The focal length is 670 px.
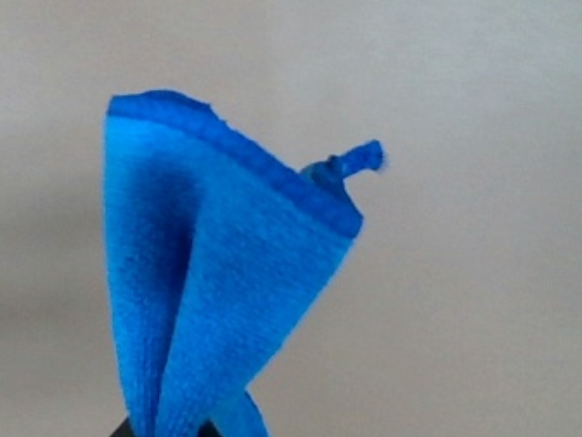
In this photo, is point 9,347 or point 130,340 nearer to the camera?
point 130,340

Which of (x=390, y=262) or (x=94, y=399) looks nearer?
(x=390, y=262)

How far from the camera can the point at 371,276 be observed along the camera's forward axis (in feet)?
1.875

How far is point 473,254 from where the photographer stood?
1.843 feet

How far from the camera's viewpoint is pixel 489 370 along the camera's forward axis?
1.887 ft

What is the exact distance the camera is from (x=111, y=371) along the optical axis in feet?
1.982

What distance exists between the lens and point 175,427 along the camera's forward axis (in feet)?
0.472

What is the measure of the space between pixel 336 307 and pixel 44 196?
27.7 cm

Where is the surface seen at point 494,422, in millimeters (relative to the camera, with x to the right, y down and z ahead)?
(167, 168, 581)

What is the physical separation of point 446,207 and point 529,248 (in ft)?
0.237

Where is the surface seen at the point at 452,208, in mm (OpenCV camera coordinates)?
(129, -8, 558)

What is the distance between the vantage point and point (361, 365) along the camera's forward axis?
0.584m

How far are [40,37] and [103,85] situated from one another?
0.071m

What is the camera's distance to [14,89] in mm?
572

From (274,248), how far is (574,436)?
525 millimetres

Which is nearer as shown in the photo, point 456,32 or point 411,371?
point 456,32

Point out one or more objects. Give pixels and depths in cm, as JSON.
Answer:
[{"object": "towel", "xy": [201, 371], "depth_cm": 14.2}]

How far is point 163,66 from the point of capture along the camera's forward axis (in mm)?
559
